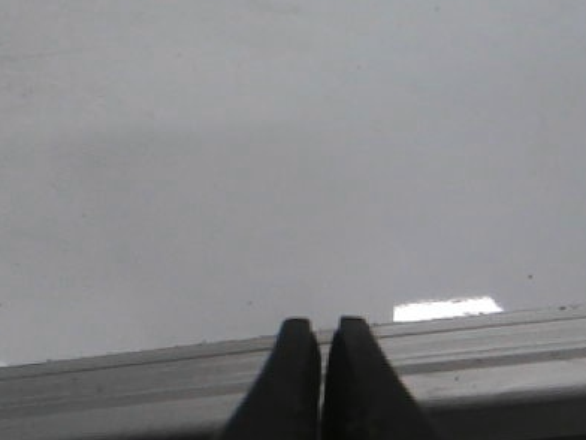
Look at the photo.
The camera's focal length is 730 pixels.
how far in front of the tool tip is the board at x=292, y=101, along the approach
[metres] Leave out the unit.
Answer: 0.076
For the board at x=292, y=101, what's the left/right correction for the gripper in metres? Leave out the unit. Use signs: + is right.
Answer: -0.006
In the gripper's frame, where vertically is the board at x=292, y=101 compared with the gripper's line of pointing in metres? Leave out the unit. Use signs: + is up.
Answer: +0.023
